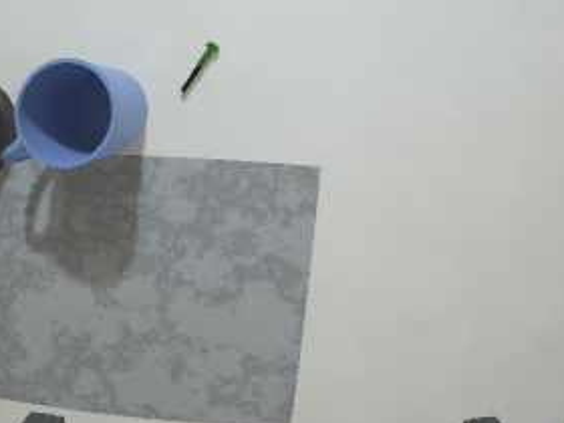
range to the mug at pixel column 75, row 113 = 37.5 centimetres
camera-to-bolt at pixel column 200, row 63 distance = 37.1 centimetres
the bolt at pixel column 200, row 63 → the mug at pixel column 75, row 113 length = 10.9 centimetres
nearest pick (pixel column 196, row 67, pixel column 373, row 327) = pixel column 196, row 67
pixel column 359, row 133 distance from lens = 39.7 centimetres
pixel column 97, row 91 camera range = 37.3 centimetres
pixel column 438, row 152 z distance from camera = 40.4 centimetres
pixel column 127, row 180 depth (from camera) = 39.3 centimetres
